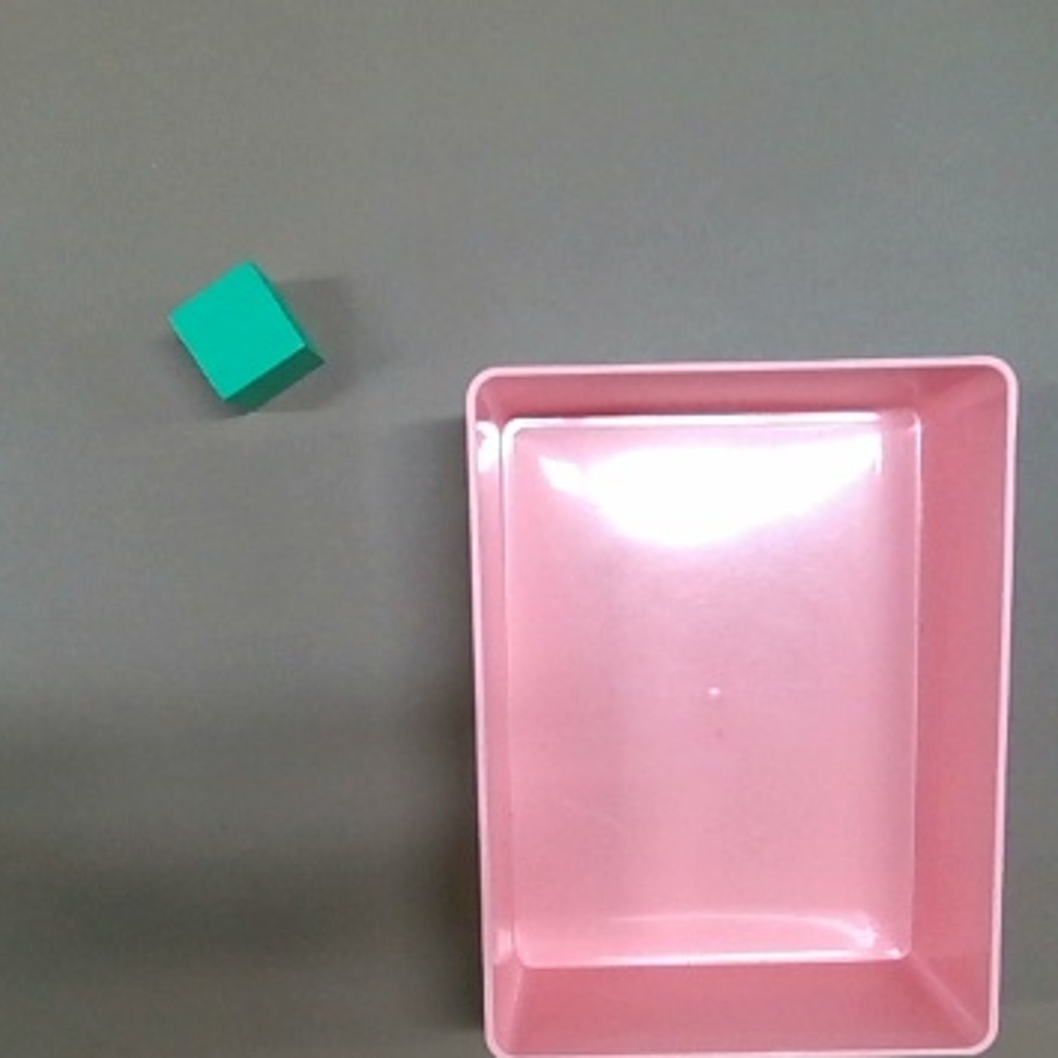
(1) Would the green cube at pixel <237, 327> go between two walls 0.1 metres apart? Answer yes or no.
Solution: yes
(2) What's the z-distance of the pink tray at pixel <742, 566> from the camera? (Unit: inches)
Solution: I'd say 24.1 inches.
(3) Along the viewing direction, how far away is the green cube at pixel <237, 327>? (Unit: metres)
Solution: 0.555 metres from the camera.
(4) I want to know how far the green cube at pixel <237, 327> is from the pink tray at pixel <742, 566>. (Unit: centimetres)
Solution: It comes to 28.1 centimetres.
